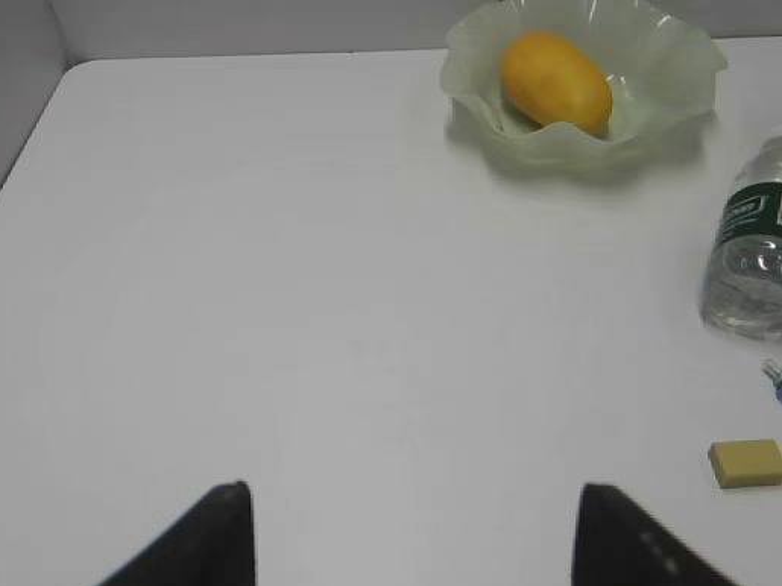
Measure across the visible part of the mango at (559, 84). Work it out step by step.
True size ≈ 6.1 cm
Edge pixels: (534, 120), (582, 52)
Apparent size = sqrt((582 - 534)^2 + (120 - 52)^2) = 83 px
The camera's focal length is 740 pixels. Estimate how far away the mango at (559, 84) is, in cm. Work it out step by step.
Depth = focal length * true size / apparent size = 740 * 6.1 / 83 = 54.4 cm
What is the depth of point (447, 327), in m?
0.462
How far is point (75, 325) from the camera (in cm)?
47.2
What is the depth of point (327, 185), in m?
0.559
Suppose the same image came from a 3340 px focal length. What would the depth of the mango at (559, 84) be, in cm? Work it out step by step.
Depth = focal length * true size / apparent size = 3340 * 6.1 / 83 = 245.5 cm
